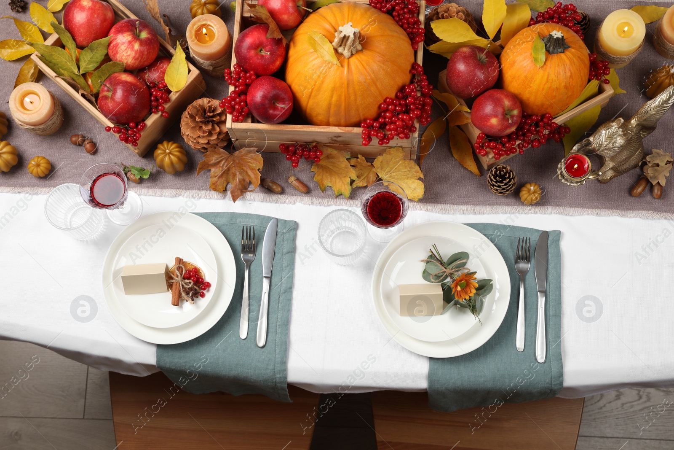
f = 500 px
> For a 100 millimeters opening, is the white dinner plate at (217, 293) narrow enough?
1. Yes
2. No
2.
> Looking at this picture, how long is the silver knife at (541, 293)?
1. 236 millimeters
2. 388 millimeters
1.
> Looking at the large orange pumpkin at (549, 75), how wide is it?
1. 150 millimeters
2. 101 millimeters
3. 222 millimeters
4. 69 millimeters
1.
